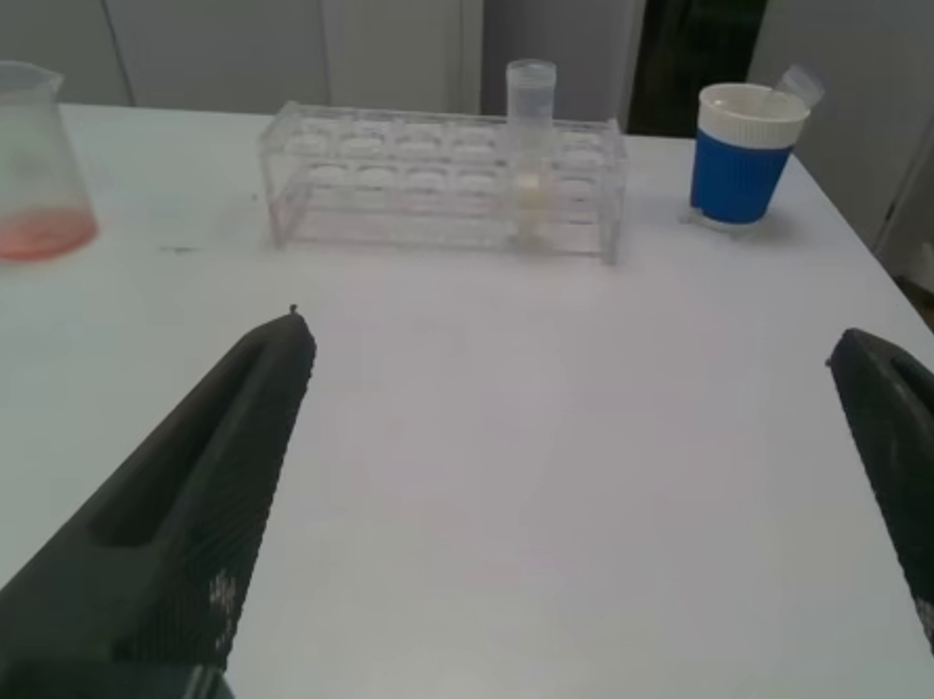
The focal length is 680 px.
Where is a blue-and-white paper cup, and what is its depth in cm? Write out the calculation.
Position in the image: (752, 116)
Edges: (743, 223), (756, 85)
Size in pixels = √((756 − 743)² + (223 − 85)²) = 139 px
Actual size ≈ 10.2 cm
Depth = focal length × actual size ÷ size in pixels = 680 × 10.2 ÷ 139 = 49.9 cm
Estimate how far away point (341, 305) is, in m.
0.42
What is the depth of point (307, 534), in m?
0.29
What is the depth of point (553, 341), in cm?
40.4
